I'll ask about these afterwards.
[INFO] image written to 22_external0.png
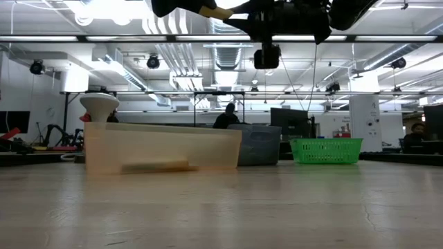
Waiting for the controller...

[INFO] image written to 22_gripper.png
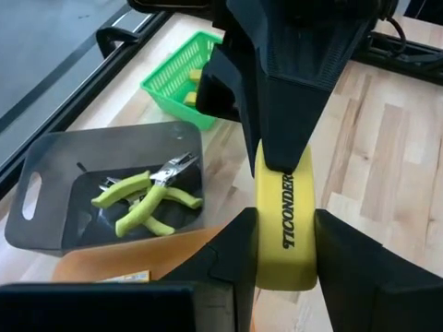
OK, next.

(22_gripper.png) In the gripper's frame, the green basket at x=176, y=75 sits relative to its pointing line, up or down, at 1.4 inches up.
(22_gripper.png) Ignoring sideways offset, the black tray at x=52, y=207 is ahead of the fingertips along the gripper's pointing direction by 8.7 inches.
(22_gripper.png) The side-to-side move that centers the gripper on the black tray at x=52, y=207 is 10.1 inches left.
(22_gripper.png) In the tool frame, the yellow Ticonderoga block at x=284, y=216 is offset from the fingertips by 0.0 inches left, 0.3 inches up and 0.4 inches back.
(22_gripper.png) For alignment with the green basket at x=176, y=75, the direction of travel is left.
